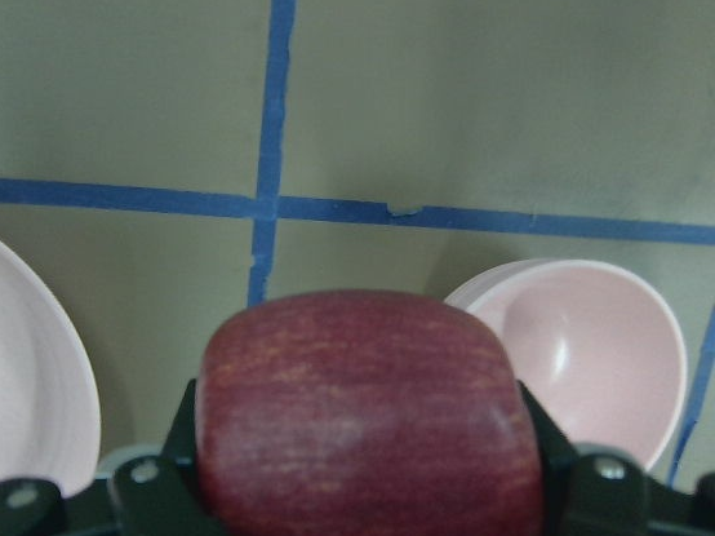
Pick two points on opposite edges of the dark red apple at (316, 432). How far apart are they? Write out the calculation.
Physical size ≈ 6.6 cm
Opposite edges: (198, 432), (533, 432)
Size in the image = 533 - 198 = 335 px
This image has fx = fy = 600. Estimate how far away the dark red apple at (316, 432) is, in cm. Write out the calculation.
Depth = focal length · physical size / size in the image = 600 · 6.6 / 335 = 11.8 cm
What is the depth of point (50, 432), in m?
0.258
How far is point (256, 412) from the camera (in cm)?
11.5
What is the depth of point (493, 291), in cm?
23.5
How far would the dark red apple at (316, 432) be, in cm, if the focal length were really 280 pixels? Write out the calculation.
Depth = focal length · physical size / size in the image = 280 · 6.6 / 335 = 5.5 cm
